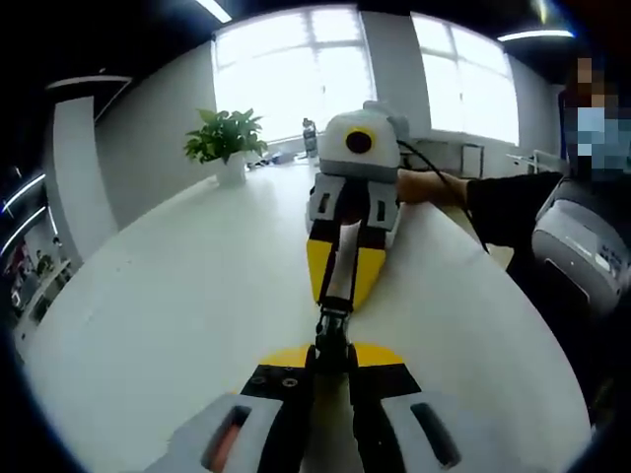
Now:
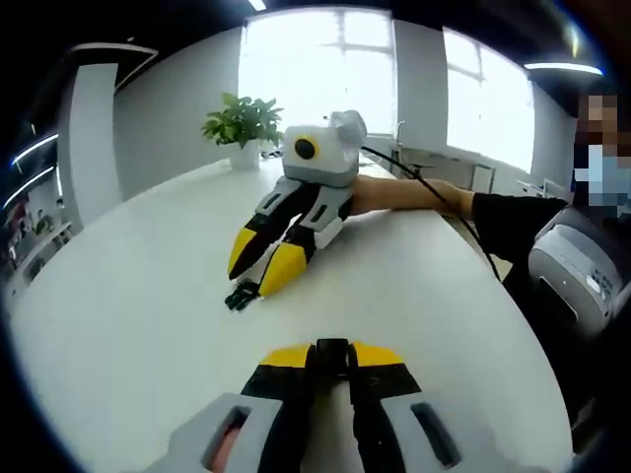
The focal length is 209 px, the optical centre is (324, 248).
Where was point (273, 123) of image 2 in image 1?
[253, 133]
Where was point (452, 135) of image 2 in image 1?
[435, 118]
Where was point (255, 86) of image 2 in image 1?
[233, 98]
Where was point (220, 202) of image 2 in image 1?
[209, 223]
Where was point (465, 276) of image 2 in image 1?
[468, 268]
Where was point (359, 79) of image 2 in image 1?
[334, 76]
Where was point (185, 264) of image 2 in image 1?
[179, 294]
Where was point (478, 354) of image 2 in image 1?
[489, 354]
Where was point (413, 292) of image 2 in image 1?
[414, 295]
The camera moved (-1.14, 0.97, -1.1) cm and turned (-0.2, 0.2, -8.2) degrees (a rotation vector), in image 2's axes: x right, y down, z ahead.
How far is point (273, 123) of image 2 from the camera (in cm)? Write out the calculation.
In image 1: (253, 133)
Lens distortion: too large to triangulate
Depth ≈ 76.9 cm
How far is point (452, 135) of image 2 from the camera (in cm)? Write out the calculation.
In image 1: (435, 118)
Lens distortion: too large to triangulate
Depth ≈ 188.7 cm
